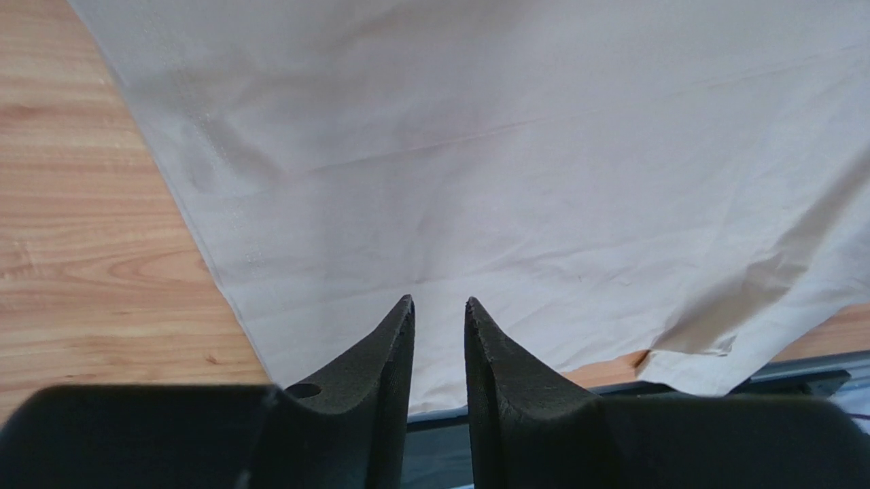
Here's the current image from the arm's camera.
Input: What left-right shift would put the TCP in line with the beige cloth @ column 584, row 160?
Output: Estimate: 8.4 cm to the right.
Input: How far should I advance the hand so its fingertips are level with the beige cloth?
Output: It's 12.6 cm.
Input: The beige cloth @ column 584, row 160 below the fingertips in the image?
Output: No.
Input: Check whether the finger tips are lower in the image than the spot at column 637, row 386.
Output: No.
